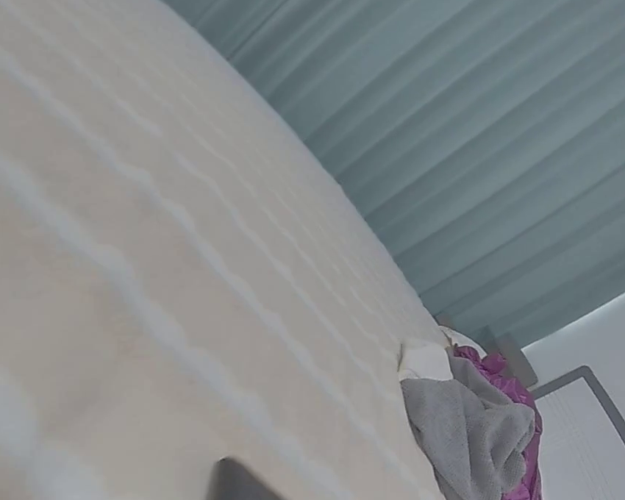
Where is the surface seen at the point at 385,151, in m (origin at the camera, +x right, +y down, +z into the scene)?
(0.277, -0.370, 1.518)

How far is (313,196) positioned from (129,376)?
1.829 feet

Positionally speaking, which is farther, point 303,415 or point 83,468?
point 303,415

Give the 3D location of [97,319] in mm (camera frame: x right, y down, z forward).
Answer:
(-71, 20, 113)

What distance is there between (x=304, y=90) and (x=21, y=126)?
4.636 feet

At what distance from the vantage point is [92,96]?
22.2 centimetres

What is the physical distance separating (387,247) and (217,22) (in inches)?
41.99

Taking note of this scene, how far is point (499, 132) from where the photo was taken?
1462mm

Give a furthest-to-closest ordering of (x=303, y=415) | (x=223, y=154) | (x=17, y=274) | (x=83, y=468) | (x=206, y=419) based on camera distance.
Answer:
(x=223, y=154)
(x=303, y=415)
(x=206, y=419)
(x=17, y=274)
(x=83, y=468)

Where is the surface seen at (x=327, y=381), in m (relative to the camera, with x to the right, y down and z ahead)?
(0.012, 0.084, 0.245)

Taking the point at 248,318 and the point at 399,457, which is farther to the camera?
the point at 399,457

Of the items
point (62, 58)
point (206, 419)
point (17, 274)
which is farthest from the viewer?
point (62, 58)

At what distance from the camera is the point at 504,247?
5.272 feet

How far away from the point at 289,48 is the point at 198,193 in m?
1.347

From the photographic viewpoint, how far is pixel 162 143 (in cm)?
25.9

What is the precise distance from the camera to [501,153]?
4.871ft

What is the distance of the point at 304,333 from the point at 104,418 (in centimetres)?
17.7

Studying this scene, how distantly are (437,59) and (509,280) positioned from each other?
896mm

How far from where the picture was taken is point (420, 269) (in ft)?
5.495

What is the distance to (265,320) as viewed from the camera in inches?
8.62

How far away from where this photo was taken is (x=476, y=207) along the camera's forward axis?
5.133 ft

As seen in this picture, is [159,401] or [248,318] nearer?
[159,401]

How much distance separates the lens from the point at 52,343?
3.62 inches
